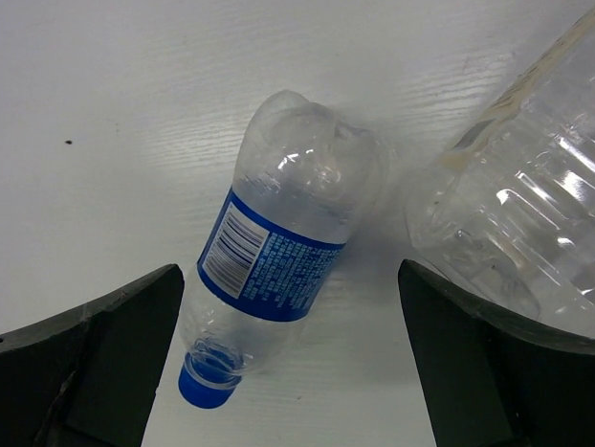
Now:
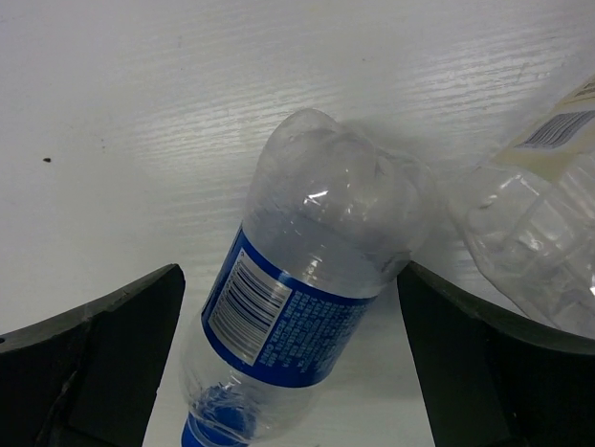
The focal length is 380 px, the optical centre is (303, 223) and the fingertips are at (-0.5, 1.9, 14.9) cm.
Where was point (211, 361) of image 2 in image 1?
[205, 299]
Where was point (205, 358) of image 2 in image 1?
[200, 298]
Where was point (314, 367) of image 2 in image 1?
[289, 303]
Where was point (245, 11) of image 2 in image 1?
[240, 15]
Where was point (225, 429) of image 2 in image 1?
[217, 362]
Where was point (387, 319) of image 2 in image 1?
[358, 278]
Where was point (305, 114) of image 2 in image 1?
[284, 94]
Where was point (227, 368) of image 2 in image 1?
[217, 302]
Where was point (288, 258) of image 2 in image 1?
[266, 206]
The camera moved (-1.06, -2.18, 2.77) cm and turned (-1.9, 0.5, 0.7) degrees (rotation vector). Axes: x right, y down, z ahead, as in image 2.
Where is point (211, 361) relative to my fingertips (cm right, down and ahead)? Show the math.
Same point in image 1: (205, 299)
Lens distortion: small
Without the rotation = (205, 299) rotated by (1.9, -0.5, -0.7) degrees = (203, 287)
Parallax in y = 287 - 361 = -74 px
Pixels from centre = 287 - 223 = 64 px
Depth = (focal length * move down - pixels from centre * move ahead) / parallax = (380 * (-2.18) - 64 * 2.77) / (-74) = (-828.4 - 177.28) / (-74) = -1005.68 / (-74) = 13.6 cm
Right of the camera = (x - centre x) * depth / focal length = (211 - 303) * 13.6 / 380 = -3.3 cm
Down from the camera = (y - centre y) * depth / focal length = (361 - 223) * 13.6 / 380 = 4.9 cm
Offset = (right, down, depth) - fingertips = (-3.3, 4.9, 13.6) - (-0.5, 1.9, 14.9) = (-2.8, 3.0, -1.3) cm
Between the fingers? maybe
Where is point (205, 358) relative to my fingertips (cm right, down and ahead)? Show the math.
Same point in image 1: (200, 298)
Lens distortion: small
Without the rotation = (200, 298) rotated by (1.9, -0.5, -0.7) degrees = (198, 286)
Parallax in y = 286 - 358 = -72 px
Pixels from centre = 286 - 223 = 63 px
Depth = (focal length * move down - pixels from centre * move ahead) / parallax = (380 * (-2.18) - 63 * 2.77) / (-72) = (-828.4 - 174.51) / (-72) = -1002.91 / (-72) = 13.9 cm
Right of the camera = (x - centre x) * depth / focal length = (205 - 303) * 13.9 / 380 = -3.6 cm
Down from the camera = (y - centre y) * depth / focal length = (358 - 223) * 13.9 / 380 = 4.9 cm
Offset = (right, down, depth) - fingertips = (-3.6, 4.9, 13.9) - (-0.5, 1.9, 14.9) = (-3.1, 3.0, -1.0) cm
Between the fingers? maybe
